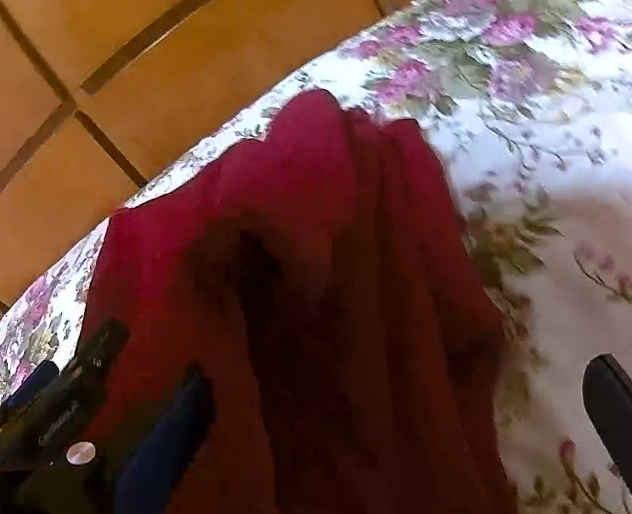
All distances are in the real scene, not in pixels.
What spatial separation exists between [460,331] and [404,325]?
23mm

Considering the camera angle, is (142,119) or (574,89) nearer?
(574,89)

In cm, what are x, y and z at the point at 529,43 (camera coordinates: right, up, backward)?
(16.0, 16.8, -28.3)

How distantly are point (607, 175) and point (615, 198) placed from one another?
0.056 ft

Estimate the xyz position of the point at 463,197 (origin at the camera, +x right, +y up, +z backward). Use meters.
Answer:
(0.076, 0.031, -0.218)

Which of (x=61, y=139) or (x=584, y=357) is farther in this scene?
(x=61, y=139)

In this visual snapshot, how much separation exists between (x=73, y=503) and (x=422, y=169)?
0.209 metres

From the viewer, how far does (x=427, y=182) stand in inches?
8.36

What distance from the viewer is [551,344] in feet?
0.476

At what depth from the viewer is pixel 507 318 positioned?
0.163 meters

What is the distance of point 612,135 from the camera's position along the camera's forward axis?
0.187m

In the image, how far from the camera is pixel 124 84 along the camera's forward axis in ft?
1.552

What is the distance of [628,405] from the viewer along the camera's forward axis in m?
0.073

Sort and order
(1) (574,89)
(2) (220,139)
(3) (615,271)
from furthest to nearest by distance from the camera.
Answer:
(2) (220,139)
(1) (574,89)
(3) (615,271)

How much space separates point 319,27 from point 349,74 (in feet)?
0.481

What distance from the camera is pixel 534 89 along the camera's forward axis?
0.817 feet

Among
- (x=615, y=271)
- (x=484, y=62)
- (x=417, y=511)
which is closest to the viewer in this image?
(x=417, y=511)

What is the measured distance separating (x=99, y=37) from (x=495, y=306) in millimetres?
508

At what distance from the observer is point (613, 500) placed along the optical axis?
100 mm

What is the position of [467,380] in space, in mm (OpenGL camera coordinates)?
(54, -46, -149)

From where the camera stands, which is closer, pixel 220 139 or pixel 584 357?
pixel 584 357

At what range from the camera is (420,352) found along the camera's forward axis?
14.3cm

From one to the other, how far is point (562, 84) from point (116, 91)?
48.3 cm
